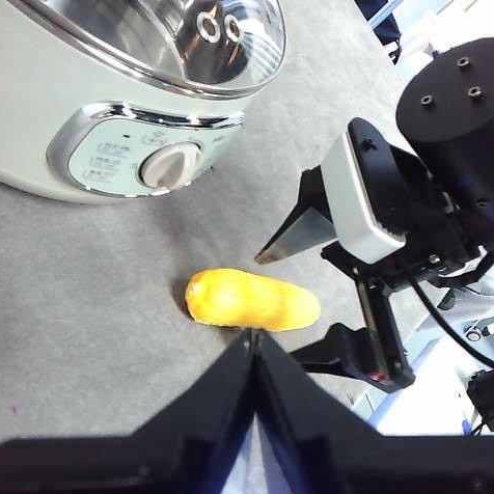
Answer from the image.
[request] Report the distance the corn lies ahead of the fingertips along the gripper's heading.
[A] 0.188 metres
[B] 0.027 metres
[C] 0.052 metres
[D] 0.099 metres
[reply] A
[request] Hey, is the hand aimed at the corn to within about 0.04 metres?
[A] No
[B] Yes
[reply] A
